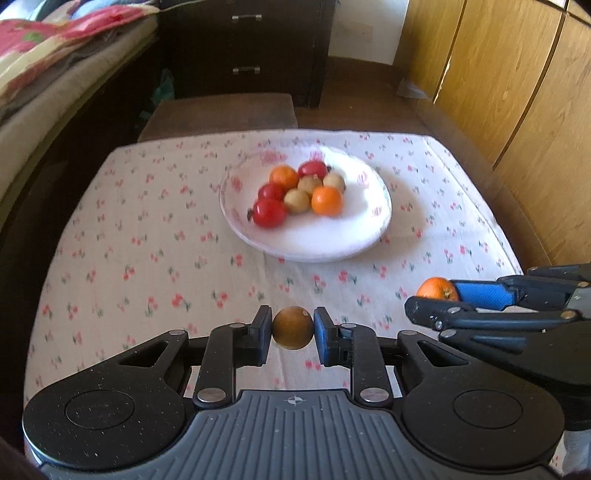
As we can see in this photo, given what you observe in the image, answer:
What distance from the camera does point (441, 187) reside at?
35.5cm

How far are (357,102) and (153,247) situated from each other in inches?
42.15

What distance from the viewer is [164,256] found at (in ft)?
0.851

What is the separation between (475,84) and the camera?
0.638 m

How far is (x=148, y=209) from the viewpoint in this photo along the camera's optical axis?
296 millimetres

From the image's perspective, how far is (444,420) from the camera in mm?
47

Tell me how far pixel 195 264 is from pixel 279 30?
829 mm

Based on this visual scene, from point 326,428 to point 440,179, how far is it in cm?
40.8

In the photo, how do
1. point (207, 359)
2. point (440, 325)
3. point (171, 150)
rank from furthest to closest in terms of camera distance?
point (171, 150) → point (440, 325) → point (207, 359)

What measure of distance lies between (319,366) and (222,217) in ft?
0.607

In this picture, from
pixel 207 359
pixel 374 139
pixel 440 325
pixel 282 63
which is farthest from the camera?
pixel 282 63

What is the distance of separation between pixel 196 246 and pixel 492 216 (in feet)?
1.300

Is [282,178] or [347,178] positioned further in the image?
[347,178]

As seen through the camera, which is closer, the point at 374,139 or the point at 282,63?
the point at 374,139

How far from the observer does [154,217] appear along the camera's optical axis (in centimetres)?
28.8

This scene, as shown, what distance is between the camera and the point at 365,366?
0.074 m

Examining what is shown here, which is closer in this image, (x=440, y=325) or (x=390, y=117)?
(x=440, y=325)

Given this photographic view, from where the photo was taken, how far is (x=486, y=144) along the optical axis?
0.670m

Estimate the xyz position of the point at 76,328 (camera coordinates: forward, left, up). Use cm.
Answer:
(19.8, 21.1, -7.5)

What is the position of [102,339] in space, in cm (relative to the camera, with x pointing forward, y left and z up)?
(19.9, 17.6, -8.1)

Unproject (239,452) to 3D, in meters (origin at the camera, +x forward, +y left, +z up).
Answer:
(0.043, 0.011, -0.039)

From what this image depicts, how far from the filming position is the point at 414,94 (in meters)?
1.004

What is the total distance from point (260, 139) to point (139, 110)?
45.0 cm
